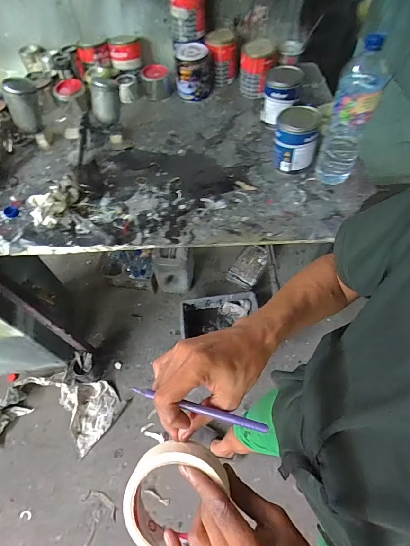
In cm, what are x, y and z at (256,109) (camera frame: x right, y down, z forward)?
(17.0, -53.9, 98.7)

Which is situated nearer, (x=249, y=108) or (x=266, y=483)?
(x=249, y=108)

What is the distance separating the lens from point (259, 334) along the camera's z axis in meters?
0.300

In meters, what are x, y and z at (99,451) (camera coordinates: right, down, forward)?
(-0.459, 0.779, 1.311)

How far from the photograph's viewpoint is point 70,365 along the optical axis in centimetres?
144.0

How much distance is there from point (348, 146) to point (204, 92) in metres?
0.550

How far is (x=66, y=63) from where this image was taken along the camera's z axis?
1.027m

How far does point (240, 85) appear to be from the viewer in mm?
1037

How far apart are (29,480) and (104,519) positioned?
0.362 metres

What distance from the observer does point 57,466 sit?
128.3 centimetres

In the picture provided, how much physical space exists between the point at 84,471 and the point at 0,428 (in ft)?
1.406

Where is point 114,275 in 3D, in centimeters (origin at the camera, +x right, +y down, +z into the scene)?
(-50.4, 1.5, 168.0)

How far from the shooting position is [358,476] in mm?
325

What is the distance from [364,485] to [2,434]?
1563 mm

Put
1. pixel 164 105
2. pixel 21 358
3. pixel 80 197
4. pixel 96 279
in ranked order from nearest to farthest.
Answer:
pixel 80 197 → pixel 164 105 → pixel 21 358 → pixel 96 279

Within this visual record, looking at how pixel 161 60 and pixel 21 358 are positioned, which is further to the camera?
pixel 21 358

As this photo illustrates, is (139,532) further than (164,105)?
No

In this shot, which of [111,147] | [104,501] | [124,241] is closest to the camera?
[124,241]

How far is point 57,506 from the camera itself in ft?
3.986

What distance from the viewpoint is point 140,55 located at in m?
1.053

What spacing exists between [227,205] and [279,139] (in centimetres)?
20.6

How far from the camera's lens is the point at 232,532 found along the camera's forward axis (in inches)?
9.01

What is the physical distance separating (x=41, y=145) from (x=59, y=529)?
1.424 m
